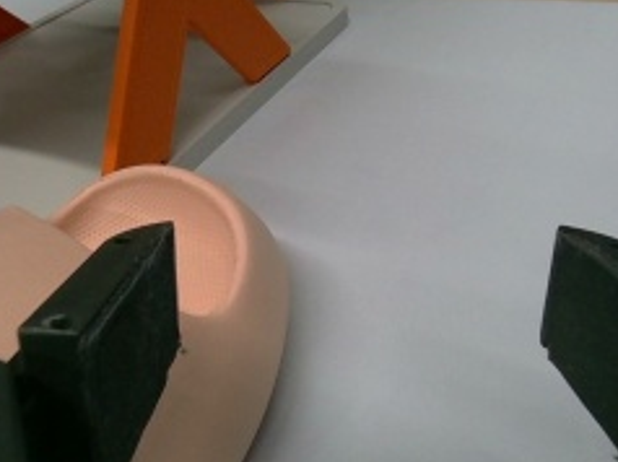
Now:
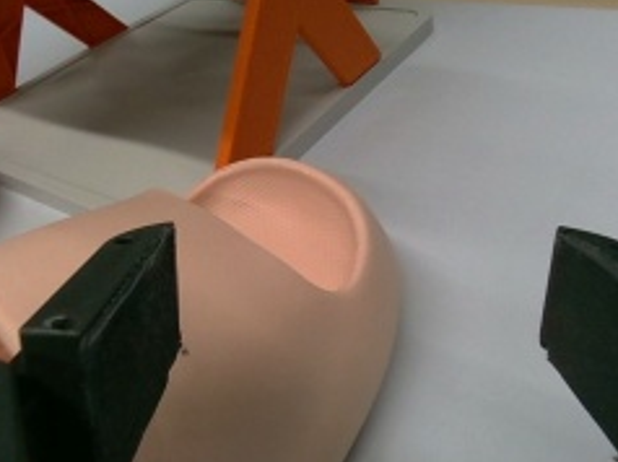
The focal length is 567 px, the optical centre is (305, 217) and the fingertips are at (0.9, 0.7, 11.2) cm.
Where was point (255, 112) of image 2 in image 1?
[144, 116]
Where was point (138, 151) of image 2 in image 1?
[27, 161]
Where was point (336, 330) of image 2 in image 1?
[208, 356]
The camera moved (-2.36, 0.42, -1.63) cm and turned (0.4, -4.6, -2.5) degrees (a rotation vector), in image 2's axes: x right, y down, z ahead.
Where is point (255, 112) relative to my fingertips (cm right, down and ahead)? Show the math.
Match in image 1: (144, 116)
Lens distortion: small
With the camera's turn undone = (144, 116) rotated by (-0.4, 4.6, 2.5) degrees = (197, 116)
Disparity in x = 197 − 255 = -58 px
Pixels from centre = 197 − 305 = -108 px
Depth = (focal length × move right − pixels from centre × move ahead) / disparity = (567 × (-2.36) − (-108) × (-1.63)) / (-58) = (-1338.12 − 176.04) / (-58) = -1514.16 / (-58) = 26.1 cm
Right of the camera = (x − centre x) × depth / focal length = (255 − 305) × 26.1 / 567 = -2.3 cm
Down from the camera = (y − centre y) × depth / focal length = (112 − 217) × 26.1 / 567 = -4.8 cm
Offset = (right, down, depth) − fingertips = (-2.3, -4.8, 26.1) − (0.9, 0.7, 11.2) = (-3.2, -5.5, 14.9) cm
Between the fingers? no
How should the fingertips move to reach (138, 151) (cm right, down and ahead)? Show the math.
Match in image 1: (27, 161)
Lens distortion: small
With the camera's turn undone = (27, 161) rotated by (-0.4, 4.6, 2.5) degrees = (84, 156)
Disparity in x = 84 − 138 = -54 px
Pixels from centre = 84 − 305 = -221 px
Depth = (focal length × move right − pixels from centre × move ahead) / disparity = (567 × (-2.36) − (-221) × (-1.63)) / (-54) = (-1338.12 − 360.23) / (-54) = -1698.35 / (-54) = 31.5 cm
Right of the camera = (x − centre x) × depth / focal length = (138 − 305) × 31.5 / 567 = -9.3 cm
Down from the camera = (y − centre y) × depth / focal length = (151 − 217) × 31.5 / 567 = -3.7 cm
Offset = (right, down, depth) − fingertips = (-9.3, -3.7, 31.5) − (0.9, 0.7, 11.2) = (-10.2, -4.4, 20.3) cm
Between the fingers? no
